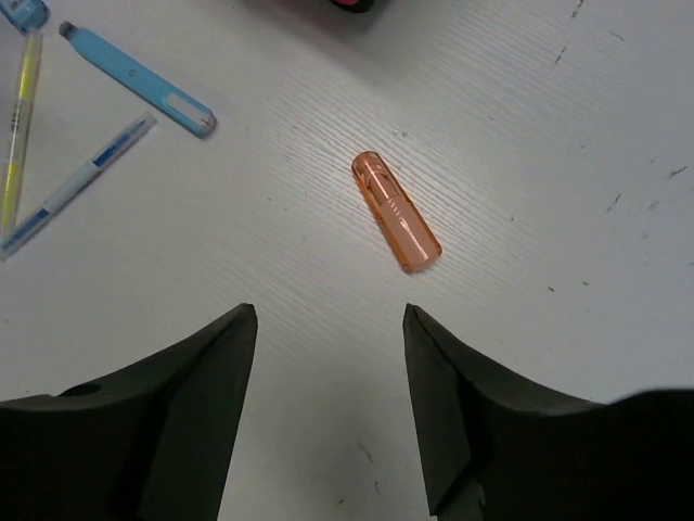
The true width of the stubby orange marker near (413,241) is 25 millimeters.
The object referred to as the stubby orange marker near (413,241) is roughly 85 millimeters long.
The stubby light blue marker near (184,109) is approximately 19 millimeters in width.
